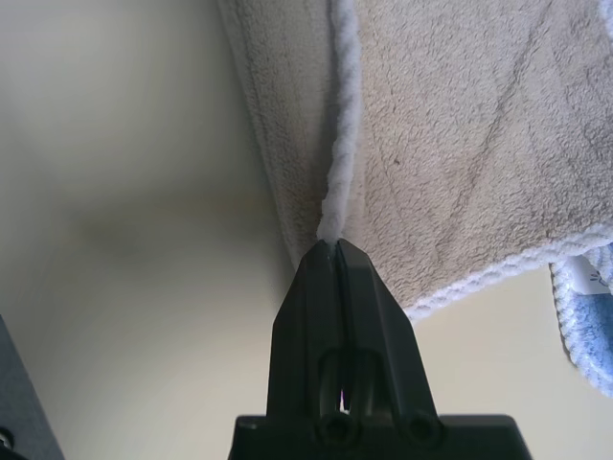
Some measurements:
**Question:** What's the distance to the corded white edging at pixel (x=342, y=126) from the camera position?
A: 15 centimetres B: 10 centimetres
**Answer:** A

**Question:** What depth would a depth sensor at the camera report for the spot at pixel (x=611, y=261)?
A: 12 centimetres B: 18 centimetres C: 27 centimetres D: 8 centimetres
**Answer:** B

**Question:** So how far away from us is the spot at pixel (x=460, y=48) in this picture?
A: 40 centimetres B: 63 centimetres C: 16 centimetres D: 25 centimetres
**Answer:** C

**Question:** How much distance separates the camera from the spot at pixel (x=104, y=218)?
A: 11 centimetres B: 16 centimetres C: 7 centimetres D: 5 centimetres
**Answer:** B

